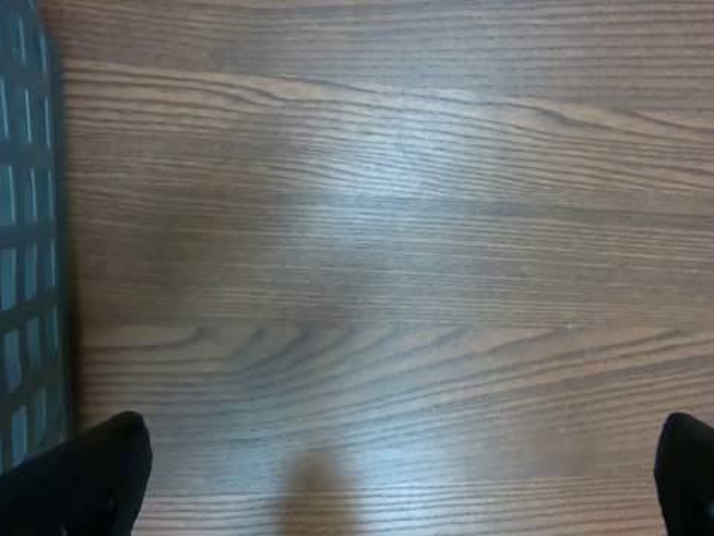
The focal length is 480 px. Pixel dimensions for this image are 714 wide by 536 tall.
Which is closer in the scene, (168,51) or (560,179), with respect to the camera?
(168,51)

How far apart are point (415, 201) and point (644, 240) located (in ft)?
0.589

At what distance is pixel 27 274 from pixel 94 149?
0.097 m

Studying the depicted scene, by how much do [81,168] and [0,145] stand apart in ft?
0.302

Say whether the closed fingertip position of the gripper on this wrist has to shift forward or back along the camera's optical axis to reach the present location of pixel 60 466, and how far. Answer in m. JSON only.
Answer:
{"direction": "back", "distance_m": 0.019}

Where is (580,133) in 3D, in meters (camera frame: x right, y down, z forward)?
(0.160, -0.096, 0.333)

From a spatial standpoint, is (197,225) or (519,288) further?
(519,288)

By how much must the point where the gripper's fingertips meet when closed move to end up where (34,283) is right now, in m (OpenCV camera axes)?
(-0.170, -0.026, 0.163)

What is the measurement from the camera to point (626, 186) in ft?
1.119

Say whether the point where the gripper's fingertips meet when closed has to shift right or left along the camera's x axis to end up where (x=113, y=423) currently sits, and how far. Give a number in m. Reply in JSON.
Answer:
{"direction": "left", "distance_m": 0.051}

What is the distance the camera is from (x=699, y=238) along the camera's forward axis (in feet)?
1.155

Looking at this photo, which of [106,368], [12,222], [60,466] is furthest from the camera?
[106,368]

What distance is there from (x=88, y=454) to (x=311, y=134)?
26.3 cm

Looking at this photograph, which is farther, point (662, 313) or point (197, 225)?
point (662, 313)

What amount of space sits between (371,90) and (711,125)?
0.848ft

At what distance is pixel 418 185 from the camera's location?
327mm

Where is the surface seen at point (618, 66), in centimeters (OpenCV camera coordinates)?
(18.6, -14.4, 32.9)

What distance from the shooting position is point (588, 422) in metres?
0.363

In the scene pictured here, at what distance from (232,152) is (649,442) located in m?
0.386

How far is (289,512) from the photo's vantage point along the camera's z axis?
1.149 ft

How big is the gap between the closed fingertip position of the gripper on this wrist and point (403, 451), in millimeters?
278

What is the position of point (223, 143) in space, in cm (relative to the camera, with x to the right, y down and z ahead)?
(-8.3, -7.9, 31.3)

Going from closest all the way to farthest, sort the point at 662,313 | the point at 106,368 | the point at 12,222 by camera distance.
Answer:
1. the point at 12,222
2. the point at 106,368
3. the point at 662,313

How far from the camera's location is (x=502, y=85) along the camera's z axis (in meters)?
0.323

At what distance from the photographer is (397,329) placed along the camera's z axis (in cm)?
34.0

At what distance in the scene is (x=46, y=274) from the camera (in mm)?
275

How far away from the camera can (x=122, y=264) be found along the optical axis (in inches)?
12.53
